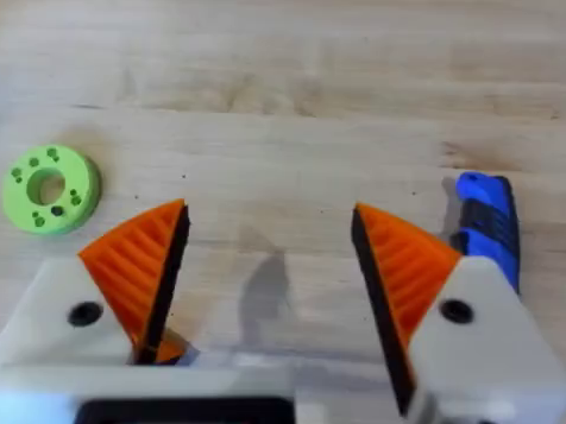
In the comparison between the surface at <261, 346> and the surface at <283, 69>, the closer to the camera is the surface at <261, 346>.
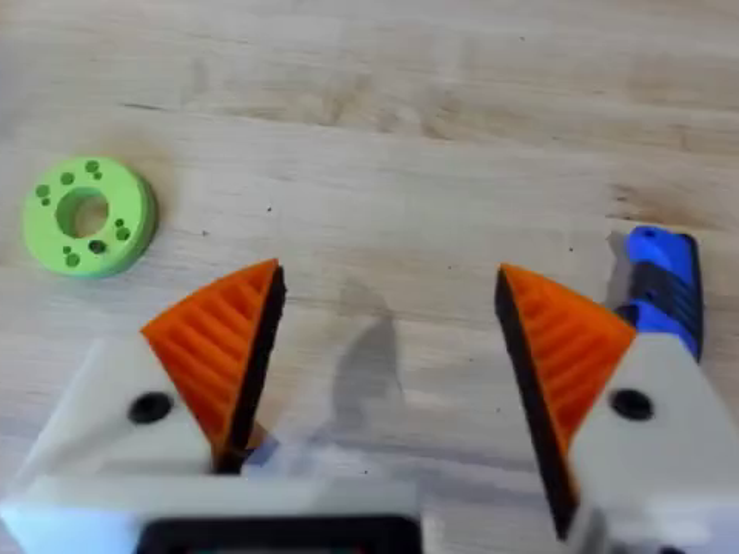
In the comparison between the surface at <160, 183> and the surface at <638, 319>, the closer to the camera is the surface at <638, 319>.
